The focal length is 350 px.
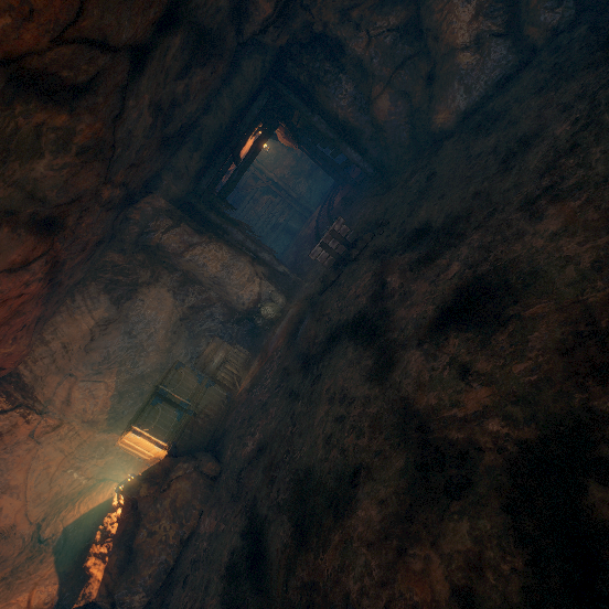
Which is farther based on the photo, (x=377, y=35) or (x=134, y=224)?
(x=134, y=224)

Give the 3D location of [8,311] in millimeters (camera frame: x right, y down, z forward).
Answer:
(-5452, 137, 6187)

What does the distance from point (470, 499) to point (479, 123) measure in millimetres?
7015

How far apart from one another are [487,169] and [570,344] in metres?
3.89

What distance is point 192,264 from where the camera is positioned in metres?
10.6

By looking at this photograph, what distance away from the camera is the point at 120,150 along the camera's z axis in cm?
611

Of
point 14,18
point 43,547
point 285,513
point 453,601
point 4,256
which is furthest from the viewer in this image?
point 43,547

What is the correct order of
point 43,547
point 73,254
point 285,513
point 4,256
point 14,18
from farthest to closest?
point 43,547 > point 73,254 > point 4,256 > point 285,513 > point 14,18

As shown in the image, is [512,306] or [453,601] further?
[512,306]

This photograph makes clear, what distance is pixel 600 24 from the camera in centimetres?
568

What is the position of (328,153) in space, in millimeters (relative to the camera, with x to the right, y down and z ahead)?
(1240, -8288, 19973)

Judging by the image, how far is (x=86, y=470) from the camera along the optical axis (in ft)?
30.4

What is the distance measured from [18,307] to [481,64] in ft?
33.7

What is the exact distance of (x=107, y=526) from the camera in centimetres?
676

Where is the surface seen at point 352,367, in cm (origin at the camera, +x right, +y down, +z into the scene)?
(67, 91, 503)

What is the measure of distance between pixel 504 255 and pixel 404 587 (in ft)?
10.8

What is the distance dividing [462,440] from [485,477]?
0.36 meters

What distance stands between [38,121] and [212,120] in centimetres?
660

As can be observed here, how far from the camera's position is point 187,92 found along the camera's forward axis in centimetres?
725

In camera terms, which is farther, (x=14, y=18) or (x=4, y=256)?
(x=4, y=256)

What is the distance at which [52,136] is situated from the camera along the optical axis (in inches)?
167

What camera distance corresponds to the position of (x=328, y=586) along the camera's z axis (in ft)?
9.76

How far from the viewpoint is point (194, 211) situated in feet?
37.1
